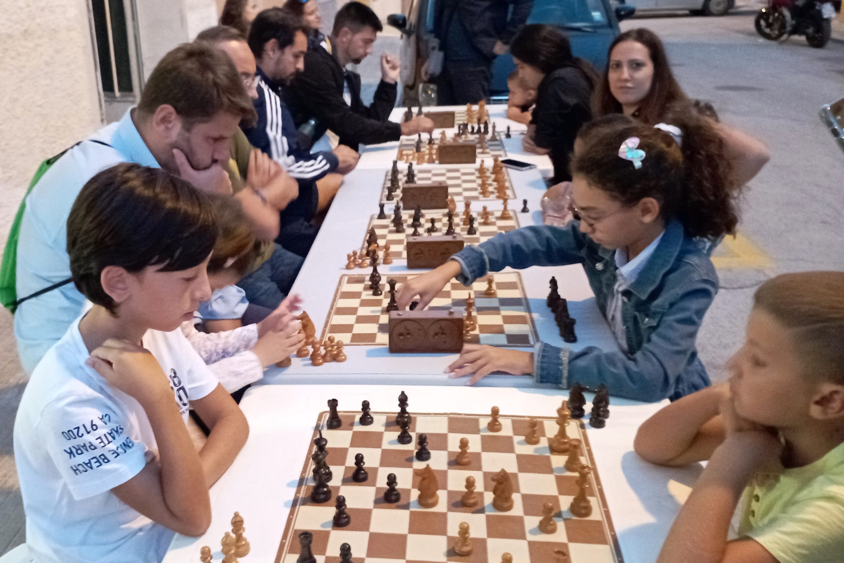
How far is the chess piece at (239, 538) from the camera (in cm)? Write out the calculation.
Opposite edges: (235, 511), (243, 556)
Real size ≈ 8.8 cm
Apparent size = √((243 - 235)² + (556 - 511)²) = 46 px
Focal length ≈ 710 px
Depth = focal length · real size / apparent size = 710 · 8.8 / 46 = 135.8 cm
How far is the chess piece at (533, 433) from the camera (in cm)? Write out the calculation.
Opposite edges: (532, 418), (532, 444)
Real size ≈ 6.3 cm
Apparent size = 444 - 418 = 26 px
Depth = focal length · real size / apparent size = 710 · 6.3 / 26 = 172.0 cm
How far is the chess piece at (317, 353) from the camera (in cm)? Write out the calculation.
Opposite edges: (314, 338), (320, 365)
Real size ≈ 8.0 cm
Apparent size = √((320 - 314)² + (365 - 338)²) = 28 px
Depth = focal length · real size / apparent size = 710 · 8.0 / 28 = 202.9 cm
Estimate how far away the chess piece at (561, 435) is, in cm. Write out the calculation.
Opposite edges: (562, 401), (562, 453)
Real size ≈ 12.0 cm
Apparent size = 453 - 401 = 52 px
Depth = focal length · real size / apparent size = 710 · 12.0 / 52 = 163.8 cm
